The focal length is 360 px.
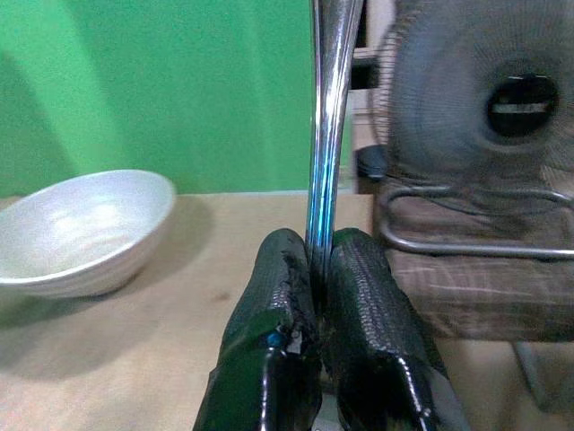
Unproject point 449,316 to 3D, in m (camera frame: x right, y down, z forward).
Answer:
(0.282, 0.184, 0.634)

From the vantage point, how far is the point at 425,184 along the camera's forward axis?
29.70 inches

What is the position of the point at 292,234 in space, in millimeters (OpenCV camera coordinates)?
(1, 6, 91)

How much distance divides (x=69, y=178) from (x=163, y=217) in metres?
0.214

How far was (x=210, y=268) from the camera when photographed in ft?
1.068

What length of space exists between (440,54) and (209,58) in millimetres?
375

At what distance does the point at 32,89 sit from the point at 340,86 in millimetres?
412

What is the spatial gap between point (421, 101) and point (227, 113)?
356 mm

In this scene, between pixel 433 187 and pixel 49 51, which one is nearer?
pixel 49 51

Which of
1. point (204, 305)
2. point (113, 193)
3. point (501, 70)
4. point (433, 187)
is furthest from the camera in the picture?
point (433, 187)

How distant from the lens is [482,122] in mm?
553

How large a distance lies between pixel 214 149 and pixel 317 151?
311 mm

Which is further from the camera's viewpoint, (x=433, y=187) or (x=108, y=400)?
(x=433, y=187)

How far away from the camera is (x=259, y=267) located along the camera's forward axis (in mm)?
78

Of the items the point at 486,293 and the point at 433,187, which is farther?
the point at 433,187

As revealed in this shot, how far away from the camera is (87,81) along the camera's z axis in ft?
1.190

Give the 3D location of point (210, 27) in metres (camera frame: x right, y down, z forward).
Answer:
(-0.069, -0.162, 0.318)

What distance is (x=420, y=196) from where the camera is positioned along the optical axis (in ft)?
2.583

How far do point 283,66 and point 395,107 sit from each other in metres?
0.337

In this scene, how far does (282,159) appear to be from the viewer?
0.379m

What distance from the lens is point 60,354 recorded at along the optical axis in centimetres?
26.9

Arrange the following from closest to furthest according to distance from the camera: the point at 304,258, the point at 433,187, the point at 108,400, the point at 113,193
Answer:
1. the point at 304,258
2. the point at 108,400
3. the point at 113,193
4. the point at 433,187

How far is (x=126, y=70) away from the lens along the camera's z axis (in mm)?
351
